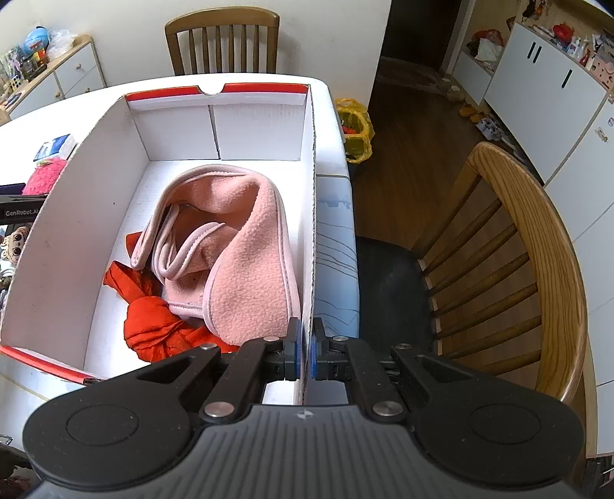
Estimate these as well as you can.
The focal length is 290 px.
As for point (397, 235) and point (473, 143), the farther away is point (473, 143).
The estimated depth of point (395, 218) from the camera is 4 ft.
The scene depth at point (344, 236) is 1 ft.
